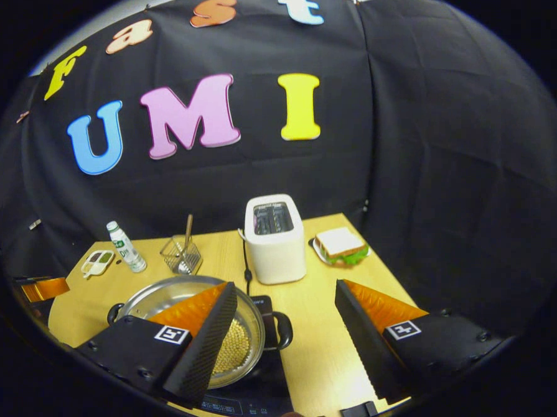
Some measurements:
- Judging by the image, how wide do you think the white toaster at <272, 223> is?
- 118 millimetres
- The white toaster at <272, 223> — depth?
- 456 millimetres
